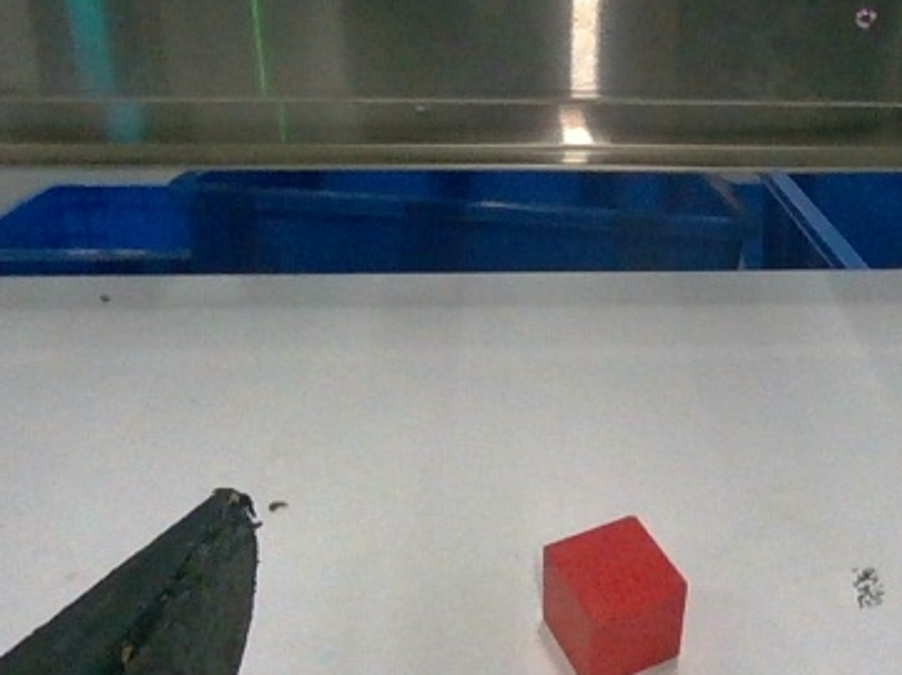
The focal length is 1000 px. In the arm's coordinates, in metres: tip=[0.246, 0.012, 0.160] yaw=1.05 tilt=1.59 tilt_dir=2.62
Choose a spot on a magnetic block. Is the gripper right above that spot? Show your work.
Magnetic block: at (616, 599)
Going straight down, the gripper lands: below the picture
Gap right in the picture ≈ 0.004 m
Gap up in the picture ≈ 0.152 m
Picture right, in the arm's axes = (cos(yaw), sin(yaw)) = (cos(1.05), sin(1.05)) = (0.498, 0.867)
Picture up, in the arm's axes = (-sin(yaw), cos(yaw)) = (-0.867, 0.498)
Move = gap right × picture right + gap up × picture up = 0.004 × (0.498, 0.867) + 0.152 × (-0.867, 0.498) = (-0.130, 0.079) m
Target = tip + move = (0.246, 0.012) + (-0.130, 0.079) = (0.116, 0.091) m
Distance to move = √((-0.130)² + 0.079²) = 0.152 m
Lined up (within 0.02 m)? 0.152 ≥ 0.02, so no
